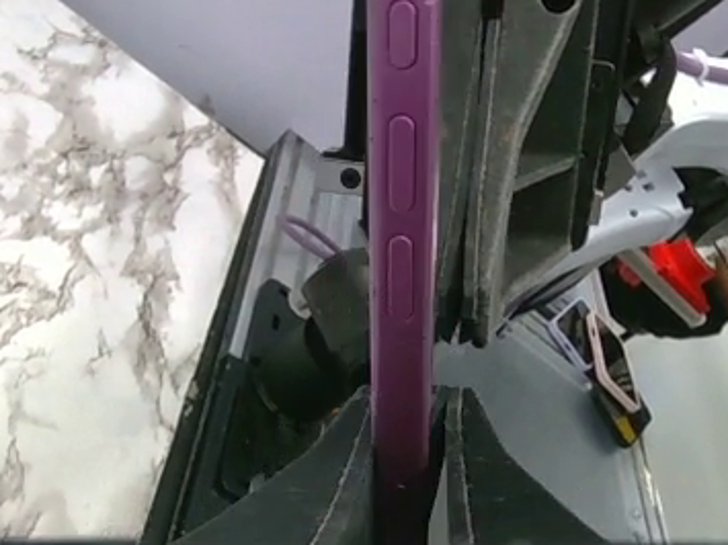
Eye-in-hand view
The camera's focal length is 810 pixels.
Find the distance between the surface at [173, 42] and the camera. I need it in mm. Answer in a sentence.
Relative to the camera, the surface at [173, 42] sits at a depth of 731 mm.
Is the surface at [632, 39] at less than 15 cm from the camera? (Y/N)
N
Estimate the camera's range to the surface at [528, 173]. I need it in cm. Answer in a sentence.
The z-distance from the camera to the surface at [528, 173] is 19.3 cm.
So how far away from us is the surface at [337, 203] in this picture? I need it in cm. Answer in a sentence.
The estimated depth of the surface at [337, 203] from the camera is 79.3 cm.
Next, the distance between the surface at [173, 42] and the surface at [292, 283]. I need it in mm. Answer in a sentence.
From the surface at [173, 42] to the surface at [292, 283] it is 245 mm.
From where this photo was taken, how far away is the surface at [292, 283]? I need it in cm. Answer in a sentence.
From the lens, the surface at [292, 283] is about 66.8 cm away.
